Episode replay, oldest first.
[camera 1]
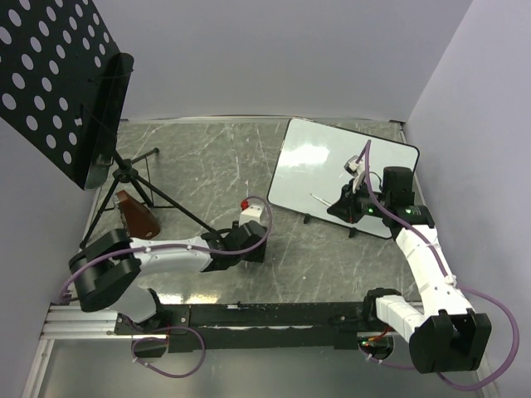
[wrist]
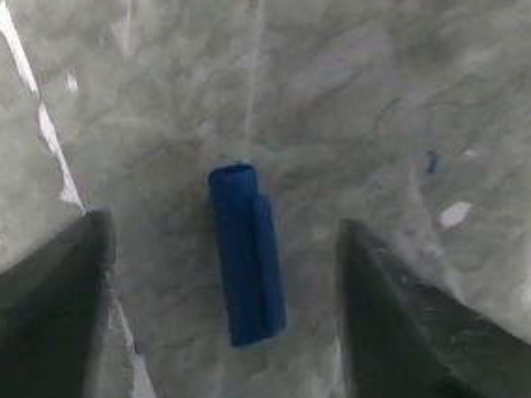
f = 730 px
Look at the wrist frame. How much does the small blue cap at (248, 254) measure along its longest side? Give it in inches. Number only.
1.6
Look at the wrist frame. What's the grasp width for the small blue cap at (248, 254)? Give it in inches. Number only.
0.5
